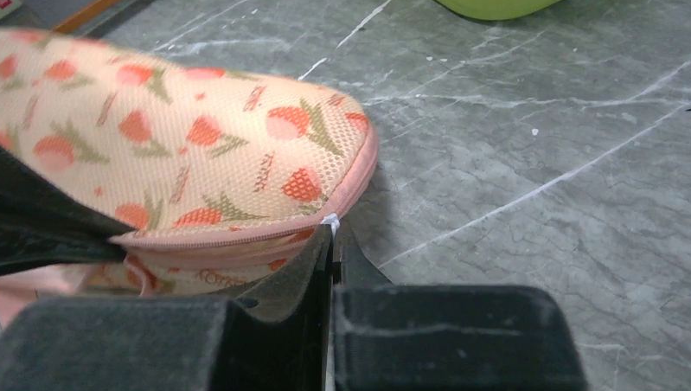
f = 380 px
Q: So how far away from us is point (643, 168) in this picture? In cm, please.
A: 20.5 cm
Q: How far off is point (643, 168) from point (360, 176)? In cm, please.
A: 16.3 cm
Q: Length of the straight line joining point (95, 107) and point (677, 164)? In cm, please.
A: 33.6 cm
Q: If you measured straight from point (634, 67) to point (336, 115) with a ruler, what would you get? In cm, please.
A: 19.9 cm
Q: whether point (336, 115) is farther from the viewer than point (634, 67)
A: no
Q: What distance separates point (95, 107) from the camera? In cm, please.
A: 22.4 cm
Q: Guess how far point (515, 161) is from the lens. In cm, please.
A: 22.3 cm
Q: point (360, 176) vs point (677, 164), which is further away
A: point (677, 164)
